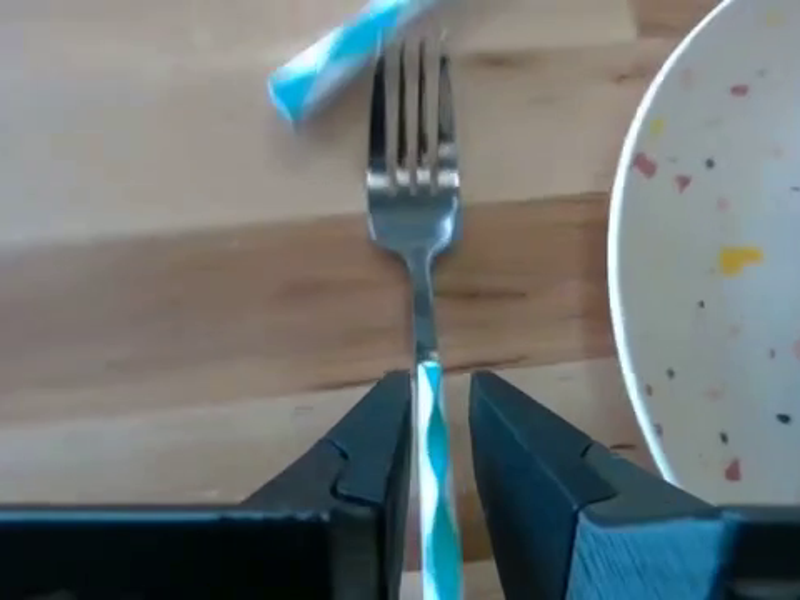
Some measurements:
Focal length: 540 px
Q: If the camera had to face the plate located at (769, 235) squarely, which way would it rotate, left or right? Return JSON.
A: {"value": "right"}
Q: Would a gripper nudging the plate located at (769, 235) straight to the image's vertical midline push it left or right? Return JSON.
A: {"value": "left"}
